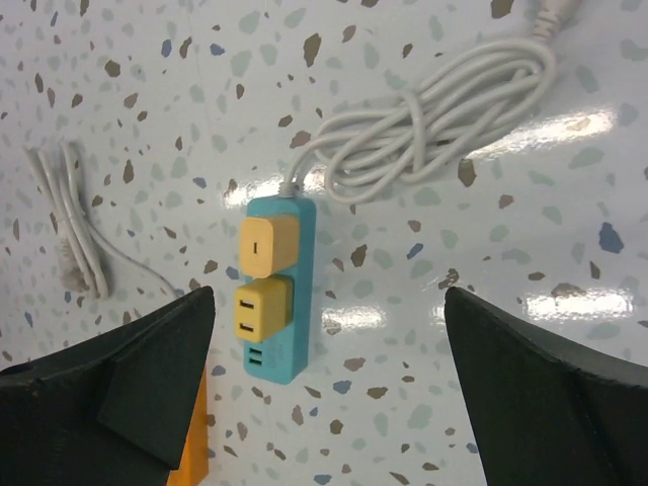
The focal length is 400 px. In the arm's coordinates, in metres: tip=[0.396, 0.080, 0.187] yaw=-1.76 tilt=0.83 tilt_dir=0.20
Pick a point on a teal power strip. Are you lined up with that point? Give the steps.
Teal power strip: pixel (307, 304)
Spot straight below the gripper: (416, 245)
Error right in the image ~ -0.091 m
Error up in the image ~ -0.055 m
Image right, in the arm's axes = (cos(yaw), sin(yaw)) = (cos(-1.76), sin(-1.76)) = (-0.188, -0.982)
Image up, in the arm's axes = (-sin(yaw), cos(yaw)) = (0.982, -0.188)
Move = error right * image right + error up * image up = -0.091 * (-0.188, -0.982) + (-0.055) * (0.982, -0.188) = (-0.037, 0.100) m
Target = tip + move = (0.396, 0.080) + (-0.037, 0.100) = (0.359, 0.180) m
Distance to move = sqrt((-0.037)**2 + 0.100**2) = 0.107 m
Lined up (within 0.02 m)? 0.107 >= 0.02, so no
